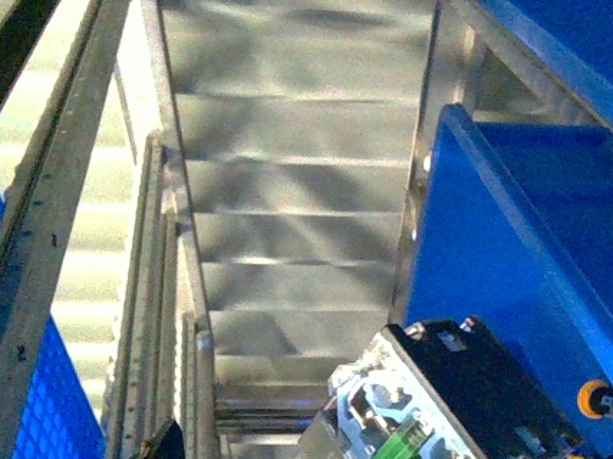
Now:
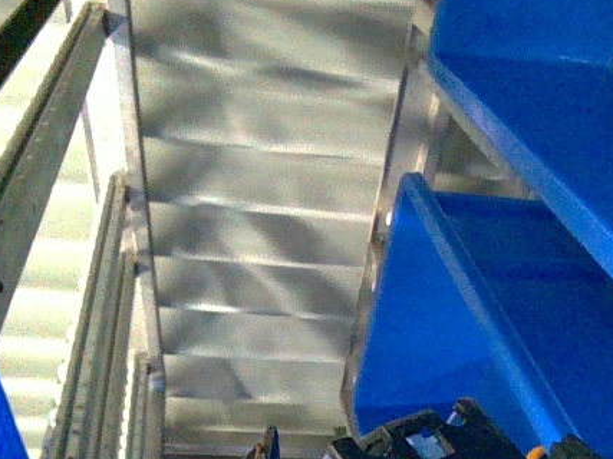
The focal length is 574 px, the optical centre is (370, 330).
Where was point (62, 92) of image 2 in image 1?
[94, 48]
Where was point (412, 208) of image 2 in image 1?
[454, 140]
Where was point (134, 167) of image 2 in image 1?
[169, 125]
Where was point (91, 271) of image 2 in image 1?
[135, 231]
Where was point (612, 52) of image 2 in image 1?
out of view
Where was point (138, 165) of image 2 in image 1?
[173, 124]
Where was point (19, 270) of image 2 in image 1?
[69, 224]
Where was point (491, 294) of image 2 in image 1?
[541, 220]
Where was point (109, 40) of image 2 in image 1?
out of view
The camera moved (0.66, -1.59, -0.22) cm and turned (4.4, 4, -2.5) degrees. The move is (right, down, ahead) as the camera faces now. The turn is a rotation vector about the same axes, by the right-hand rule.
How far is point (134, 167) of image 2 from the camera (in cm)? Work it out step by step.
In image 1: (169, 125)
Lens distortion: small
Without the rotation = (169, 125) rotated by (-4.4, -4, 2.5) degrees = (137, 159)
Parallax in y = 159 - 167 = -8 px, too small to triangulate
Estimated depth ≈ 107.1 cm
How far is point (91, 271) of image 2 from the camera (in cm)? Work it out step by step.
In image 1: (135, 231)
Lens distortion: small
Without the rotation = (135, 231) rotated by (-4.4, -4, 2.5) degrees = (93, 262)
Parallax in y = 262 - 271 = -9 px, too small to triangulate
Estimated depth ≈ 91.3 cm
